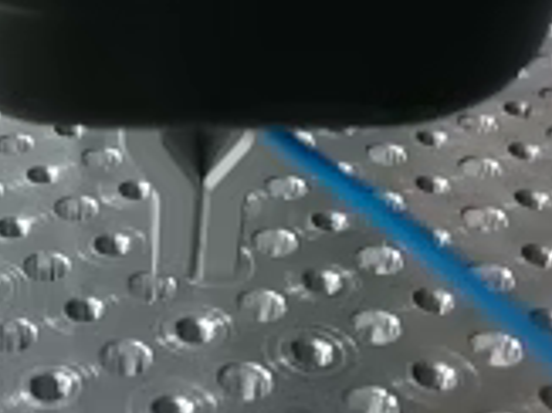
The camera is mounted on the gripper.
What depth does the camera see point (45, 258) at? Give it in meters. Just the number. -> 0.190
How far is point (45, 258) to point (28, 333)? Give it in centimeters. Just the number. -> 2.2
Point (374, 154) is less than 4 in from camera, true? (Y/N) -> N
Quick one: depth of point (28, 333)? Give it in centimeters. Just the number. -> 17.2
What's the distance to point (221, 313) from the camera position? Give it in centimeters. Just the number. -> 18.2
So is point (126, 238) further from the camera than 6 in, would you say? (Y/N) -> Y
